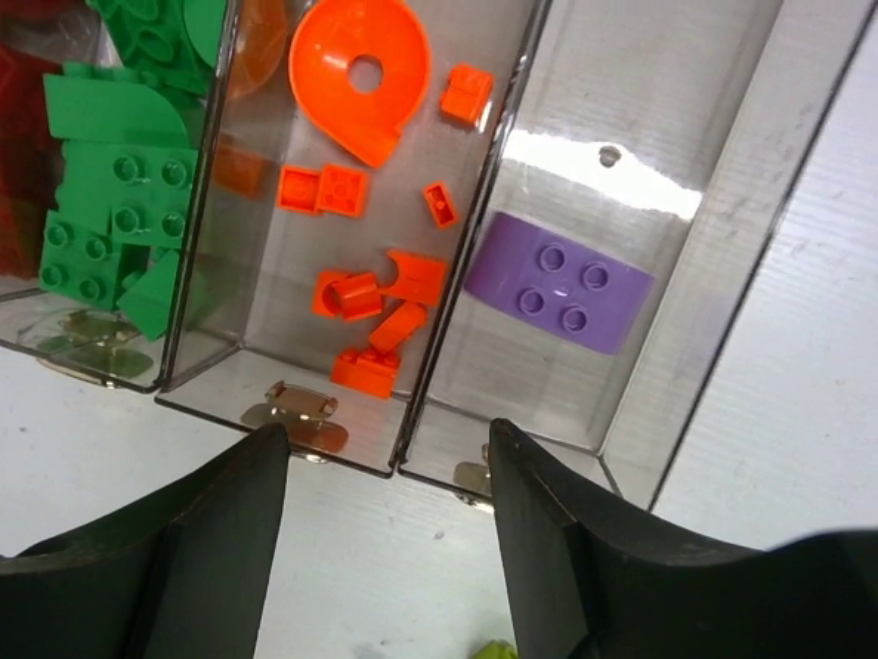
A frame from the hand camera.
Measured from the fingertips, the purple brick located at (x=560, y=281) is 9 centimeters away.
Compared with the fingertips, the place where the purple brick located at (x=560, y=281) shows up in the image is higher.
